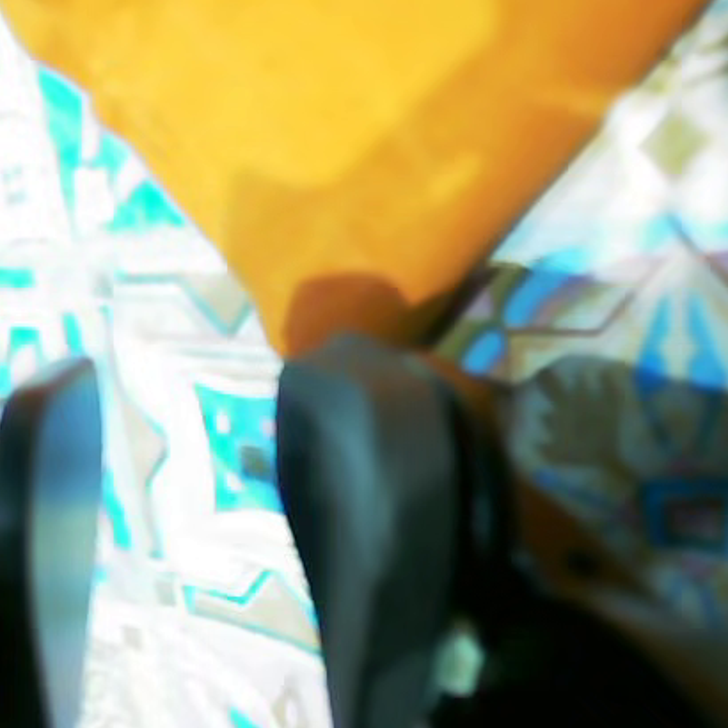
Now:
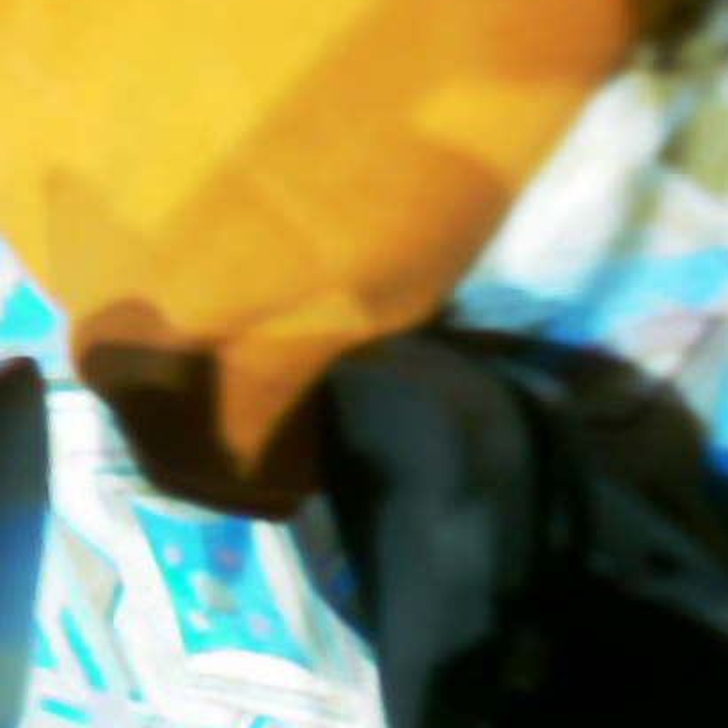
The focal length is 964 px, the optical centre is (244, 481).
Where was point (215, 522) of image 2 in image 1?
[266, 397]
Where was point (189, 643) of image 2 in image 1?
[220, 503]
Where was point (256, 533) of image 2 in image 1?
hidden
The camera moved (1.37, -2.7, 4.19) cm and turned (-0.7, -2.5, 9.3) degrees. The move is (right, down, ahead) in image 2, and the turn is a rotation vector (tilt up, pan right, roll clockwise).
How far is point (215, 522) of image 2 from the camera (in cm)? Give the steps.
Match in image 1: (266, 397)
Lens distortion: small
Corrected for the turn = (266, 397) rotated by (0.7, 2.5, -9.3) degrees = (293, 379)
Parallax in y = 379 − 522 = -143 px
Pixels from centre = 379 − 481 = -102 px
Depth = (focal length × move down − pixels from centre × move ahead) ÷ parallax = (964 × (-2.7) − (-102) × 4.19) ÷ (-143) = (-2602.8 − (-427.38)) ÷ (-143) = -2175.42 ÷ (-143) = 15.2 cm
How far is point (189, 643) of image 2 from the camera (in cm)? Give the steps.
Match in image 1: (220, 503)
Lens distortion: small
Corrected for the turn = (220, 503) rotated by (0.7, 2.5, -9.3) degrees = (265, 491)
Parallax in y = 491 − 643 = -152 px
Pixels from centre = 491 − 481 = 10 px
Depth = (focal length × move down − pixels from centre × move ahead) ÷ parallax = (964 × (-2.7) − 10 × 4.19) ÷ (-152) = (-2602.8 − 41.9) ÷ (-152) = -2644.7 ÷ (-152) = 17.4 cm
